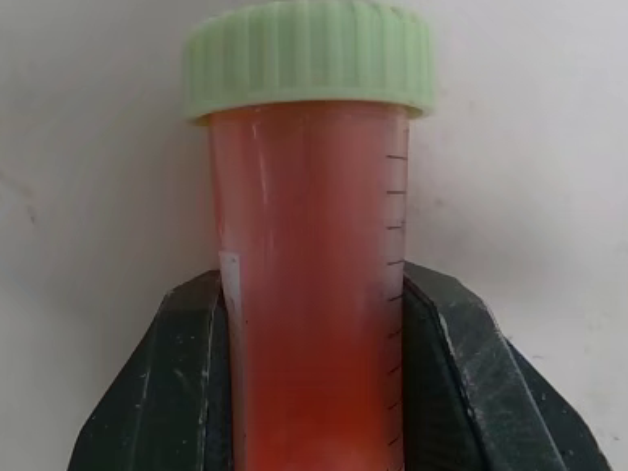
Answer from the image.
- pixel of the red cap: Not in this picture.
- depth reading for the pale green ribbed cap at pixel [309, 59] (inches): 2.9
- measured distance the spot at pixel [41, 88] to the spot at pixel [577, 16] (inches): 3.4
